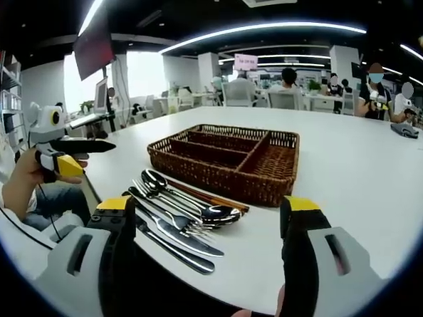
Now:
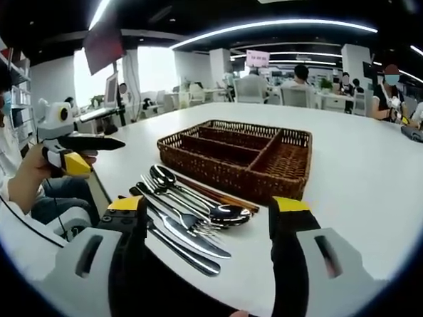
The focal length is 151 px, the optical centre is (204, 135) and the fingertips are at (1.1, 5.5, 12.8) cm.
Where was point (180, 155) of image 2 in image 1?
[170, 159]
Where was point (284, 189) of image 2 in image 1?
[272, 189]
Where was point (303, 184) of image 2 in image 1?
[290, 183]
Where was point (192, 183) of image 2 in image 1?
[183, 186]
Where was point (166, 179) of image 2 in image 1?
[157, 183]
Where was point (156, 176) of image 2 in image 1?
[147, 180]
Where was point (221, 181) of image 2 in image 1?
[210, 183]
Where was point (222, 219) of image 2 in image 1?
[212, 219]
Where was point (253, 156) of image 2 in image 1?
[241, 158]
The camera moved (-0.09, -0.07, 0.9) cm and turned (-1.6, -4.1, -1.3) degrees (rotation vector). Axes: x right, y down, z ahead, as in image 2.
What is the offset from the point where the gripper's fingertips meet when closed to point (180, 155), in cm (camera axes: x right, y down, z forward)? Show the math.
Same point in image 1: (170, 159)
Lens distortion: small
Without the rotation = (170, 159) rotated by (1.6, 4.1, 1.3) degrees = (181, 154)
Parallax in x = 181 − 180 = 1 px, too small to triangulate
Estimated depth ≈ 32.0 cm
Right of the camera ≈ -5.3 cm
Down from the camera ≈ 4.4 cm
Offset = (right, down, depth) − fingertips = (-5.3, 4.4, 32.0) − (1.1, 5.5, 12.8) = (-6.4, -1.1, 19.2) cm
Between the fingers? no
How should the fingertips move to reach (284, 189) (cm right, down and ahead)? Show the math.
Same point in image 1: (272, 189)
Lens distortion: too large to triangulate
Estimated depth ≈ 18.7 cm
Right of the camera ≈ 11.5 cm
Down from the camera ≈ 7.9 cm
Offset = (right, down, depth) − fingertips = (11.5, 7.9, 18.7) − (1.1, 5.5, 12.8) = (10.4, 2.4, 5.9) cm
Between the fingers? no
